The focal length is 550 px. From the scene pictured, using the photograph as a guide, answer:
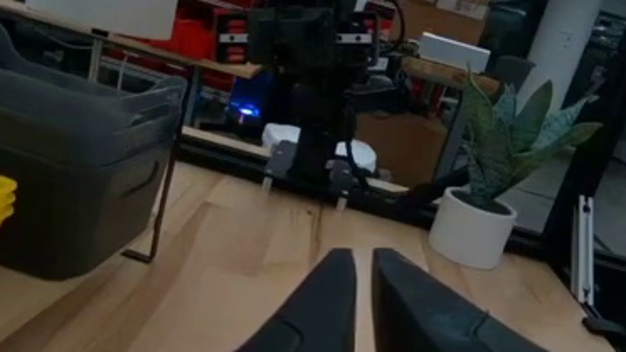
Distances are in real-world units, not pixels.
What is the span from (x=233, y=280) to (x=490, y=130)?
0.371 m

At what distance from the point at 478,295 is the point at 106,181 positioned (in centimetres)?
42.8

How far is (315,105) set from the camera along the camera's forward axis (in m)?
0.723

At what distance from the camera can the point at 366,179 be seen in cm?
86.9

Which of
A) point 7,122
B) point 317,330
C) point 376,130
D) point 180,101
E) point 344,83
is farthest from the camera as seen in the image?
point 376,130

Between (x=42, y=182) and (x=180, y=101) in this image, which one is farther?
(x=180, y=101)

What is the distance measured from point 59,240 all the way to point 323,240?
0.344 meters

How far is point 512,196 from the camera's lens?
805mm

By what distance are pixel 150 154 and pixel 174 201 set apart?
24.0cm

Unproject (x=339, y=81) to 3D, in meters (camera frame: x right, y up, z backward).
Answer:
(0.034, 0.122, -0.710)

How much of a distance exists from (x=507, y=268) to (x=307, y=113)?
0.336m

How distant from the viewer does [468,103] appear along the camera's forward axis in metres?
0.692

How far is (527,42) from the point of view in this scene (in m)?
4.541

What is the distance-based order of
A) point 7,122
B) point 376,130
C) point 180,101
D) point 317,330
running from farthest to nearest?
1. point 376,130
2. point 180,101
3. point 7,122
4. point 317,330

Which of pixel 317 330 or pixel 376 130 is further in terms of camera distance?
pixel 376 130

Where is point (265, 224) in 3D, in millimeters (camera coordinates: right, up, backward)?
(-56, -58, -644)

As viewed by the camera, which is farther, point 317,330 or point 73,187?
point 73,187

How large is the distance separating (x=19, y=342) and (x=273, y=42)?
0.354 m

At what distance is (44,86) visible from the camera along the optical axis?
1.069ft

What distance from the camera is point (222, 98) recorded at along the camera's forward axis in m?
3.442

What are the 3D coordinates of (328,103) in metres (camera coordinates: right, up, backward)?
(0.021, 0.095, -0.718)

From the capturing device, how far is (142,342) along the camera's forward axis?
38.5 centimetres

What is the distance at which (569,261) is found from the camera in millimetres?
742
